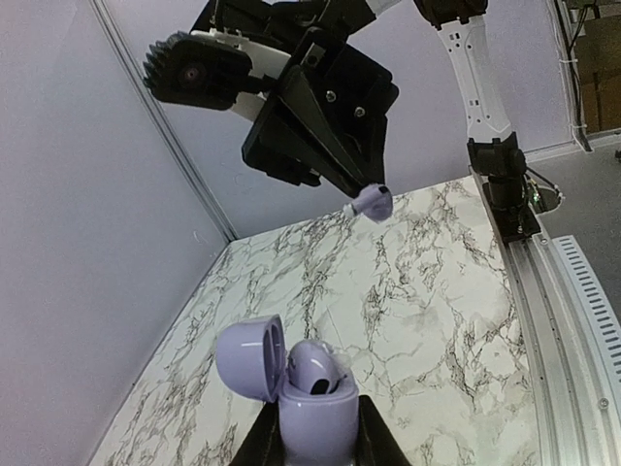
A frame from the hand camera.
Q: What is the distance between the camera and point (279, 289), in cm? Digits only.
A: 64.5
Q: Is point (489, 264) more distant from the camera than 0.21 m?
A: Yes.
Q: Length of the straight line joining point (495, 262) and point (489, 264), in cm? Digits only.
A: 1.0
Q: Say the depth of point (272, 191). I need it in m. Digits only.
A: 0.906
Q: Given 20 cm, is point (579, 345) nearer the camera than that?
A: No.
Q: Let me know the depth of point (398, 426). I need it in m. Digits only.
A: 0.315
